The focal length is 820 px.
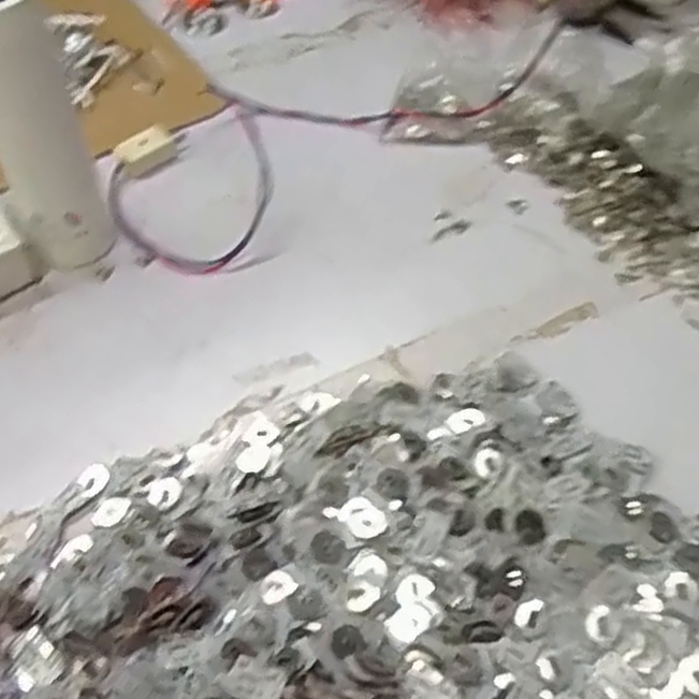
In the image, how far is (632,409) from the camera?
0.54 m

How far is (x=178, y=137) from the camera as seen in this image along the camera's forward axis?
2.391ft

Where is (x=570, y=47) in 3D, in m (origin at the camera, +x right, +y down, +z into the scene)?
(0.191, -0.262, 0.709)

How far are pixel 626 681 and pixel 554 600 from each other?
0.05 meters

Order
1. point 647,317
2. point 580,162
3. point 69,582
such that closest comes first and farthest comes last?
1. point 69,582
2. point 647,317
3. point 580,162

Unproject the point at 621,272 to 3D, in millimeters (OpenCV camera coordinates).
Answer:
(205, -60, 629)

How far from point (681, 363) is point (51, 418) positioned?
16.88 inches

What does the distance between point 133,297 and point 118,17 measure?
0.41 meters

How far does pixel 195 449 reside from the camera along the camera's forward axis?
530 millimetres

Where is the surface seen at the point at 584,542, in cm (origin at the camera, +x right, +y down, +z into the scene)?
(13.1, 10.7, 47.0)

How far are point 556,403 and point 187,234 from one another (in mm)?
308

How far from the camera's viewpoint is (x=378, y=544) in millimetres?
461

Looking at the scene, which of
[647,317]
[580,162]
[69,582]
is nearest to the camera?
[69,582]

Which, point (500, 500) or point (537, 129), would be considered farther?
point (537, 129)

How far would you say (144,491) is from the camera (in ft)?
1.65

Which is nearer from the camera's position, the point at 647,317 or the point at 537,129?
the point at 647,317

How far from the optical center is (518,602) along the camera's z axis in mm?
445

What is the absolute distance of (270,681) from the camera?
422mm

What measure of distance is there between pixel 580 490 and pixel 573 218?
25.8cm

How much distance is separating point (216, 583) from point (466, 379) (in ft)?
0.68

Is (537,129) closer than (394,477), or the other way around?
(394,477)

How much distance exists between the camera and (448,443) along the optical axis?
1.672 ft

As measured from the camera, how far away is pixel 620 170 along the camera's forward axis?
687mm
